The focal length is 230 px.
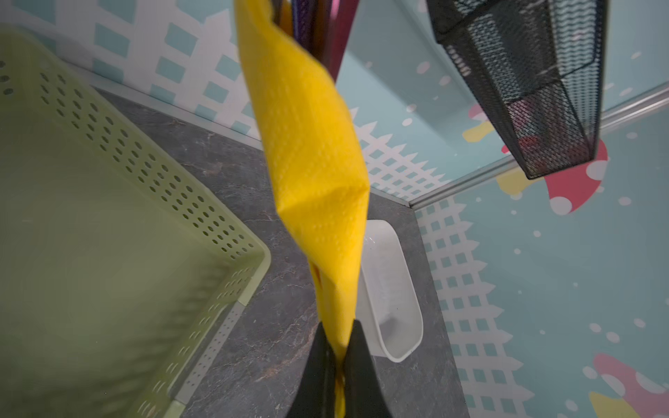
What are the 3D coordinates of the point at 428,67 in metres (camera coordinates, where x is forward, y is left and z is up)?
(0.391, -0.150, 0.211)

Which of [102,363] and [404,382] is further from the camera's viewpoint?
[404,382]

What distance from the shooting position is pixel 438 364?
606 millimetres

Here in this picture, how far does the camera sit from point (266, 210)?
401 millimetres

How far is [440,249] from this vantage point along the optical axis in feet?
2.633

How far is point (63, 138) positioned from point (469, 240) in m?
0.884

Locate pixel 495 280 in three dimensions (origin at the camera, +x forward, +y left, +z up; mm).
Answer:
(678, -454, -214)

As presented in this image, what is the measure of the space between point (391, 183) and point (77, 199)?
25.93 inches

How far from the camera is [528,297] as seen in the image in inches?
24.42

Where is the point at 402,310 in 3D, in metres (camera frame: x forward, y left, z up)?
(0.527, -0.145, -0.230)

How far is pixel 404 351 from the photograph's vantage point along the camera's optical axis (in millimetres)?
432

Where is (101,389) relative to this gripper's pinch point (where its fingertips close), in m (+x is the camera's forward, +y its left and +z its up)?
(0.114, 0.211, -0.106)

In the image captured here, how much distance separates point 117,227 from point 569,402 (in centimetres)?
91.7

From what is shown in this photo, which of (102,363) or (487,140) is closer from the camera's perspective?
(102,363)

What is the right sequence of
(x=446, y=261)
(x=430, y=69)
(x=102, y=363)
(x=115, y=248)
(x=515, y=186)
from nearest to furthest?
1. (x=102, y=363)
2. (x=115, y=248)
3. (x=430, y=69)
4. (x=515, y=186)
5. (x=446, y=261)

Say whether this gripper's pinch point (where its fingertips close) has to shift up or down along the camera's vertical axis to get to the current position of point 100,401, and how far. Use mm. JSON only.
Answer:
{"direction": "down", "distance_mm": 113}

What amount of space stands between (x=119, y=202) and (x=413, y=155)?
1.898 feet

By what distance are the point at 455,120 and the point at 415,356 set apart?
51.7cm

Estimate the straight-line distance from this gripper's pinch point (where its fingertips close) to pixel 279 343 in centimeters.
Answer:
29.3

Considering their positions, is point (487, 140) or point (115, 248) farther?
point (487, 140)

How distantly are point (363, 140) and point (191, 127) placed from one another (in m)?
0.332

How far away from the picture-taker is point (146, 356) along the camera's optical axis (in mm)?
235

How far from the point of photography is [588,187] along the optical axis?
0.579 meters

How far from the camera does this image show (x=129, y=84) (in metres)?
0.333

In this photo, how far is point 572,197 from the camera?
59.6cm

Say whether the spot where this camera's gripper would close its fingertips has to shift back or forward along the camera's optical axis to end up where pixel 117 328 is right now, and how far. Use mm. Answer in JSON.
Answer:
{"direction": "forward", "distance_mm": 133}

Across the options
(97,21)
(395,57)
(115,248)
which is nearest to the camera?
(115,248)
